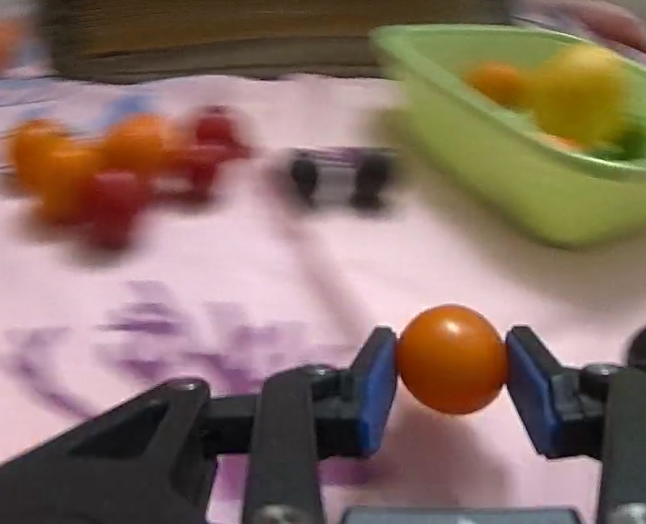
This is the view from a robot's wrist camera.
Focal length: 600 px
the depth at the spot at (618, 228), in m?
0.25 meters.
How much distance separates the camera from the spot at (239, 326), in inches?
8 inches.
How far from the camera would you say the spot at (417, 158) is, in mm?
304 millimeters.
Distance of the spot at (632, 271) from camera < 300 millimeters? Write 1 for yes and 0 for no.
1
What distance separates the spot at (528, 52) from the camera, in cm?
36 centimeters.
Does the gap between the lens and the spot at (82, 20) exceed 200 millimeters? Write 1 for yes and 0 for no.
1
